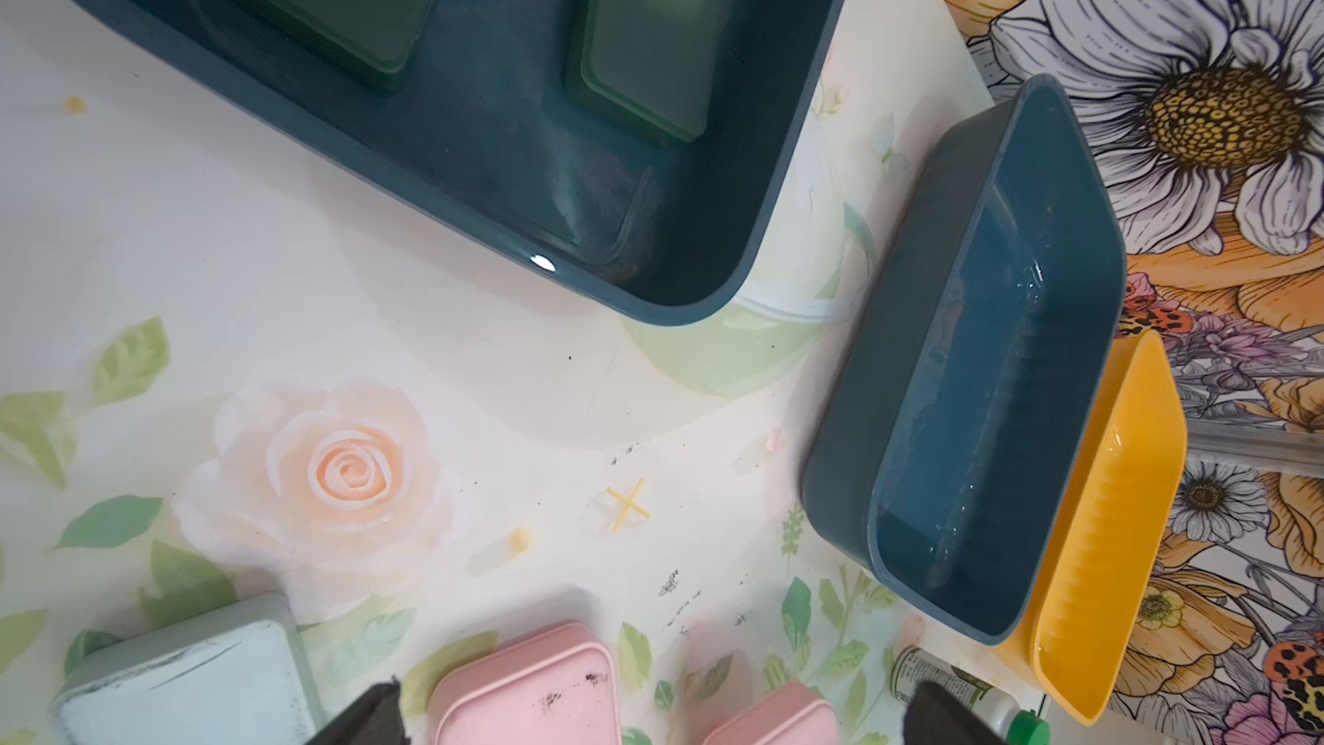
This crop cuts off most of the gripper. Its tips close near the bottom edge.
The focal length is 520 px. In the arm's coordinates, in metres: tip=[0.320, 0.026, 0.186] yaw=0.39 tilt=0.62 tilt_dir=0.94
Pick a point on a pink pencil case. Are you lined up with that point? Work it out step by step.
Pink pencil case: at (524, 713)
Spot straight below the gripper: (464, 480)
Error right in the picture ~ 0.014 m
Error up in the picture ~ -0.098 m
Picture right, in the arm's axes = (cos(yaw), sin(yaw)) = (cos(0.39), sin(0.39)) = (0.925, 0.380)
Picture up, in the arm's axes = (-sin(yaw), cos(yaw)) = (-0.380, 0.925)
Move = error right * picture right + error up * picture up = 0.014 * (0.925, 0.380) + (-0.098) * (-0.380, 0.925) = (0.050, -0.085) m
Goal = tip + move = (0.320, 0.026) + (0.050, -0.085) = (0.370, -0.059) m
Length of the move = sqrt(0.050**2 + (-0.085)**2) = 0.099 m
Lined up (within 0.02 m)? 0.099 >= 0.02, so no
